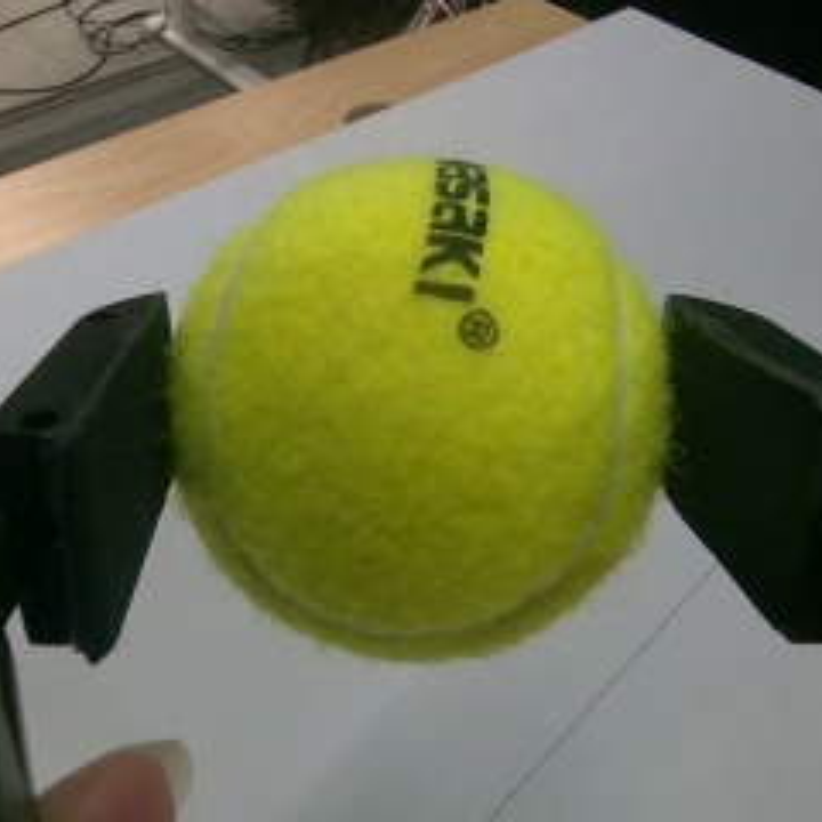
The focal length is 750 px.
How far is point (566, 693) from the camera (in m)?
0.228
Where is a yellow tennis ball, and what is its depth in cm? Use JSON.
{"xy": [419, 385], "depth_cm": 8.6}
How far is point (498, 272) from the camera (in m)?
0.089
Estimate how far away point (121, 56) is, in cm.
190.3
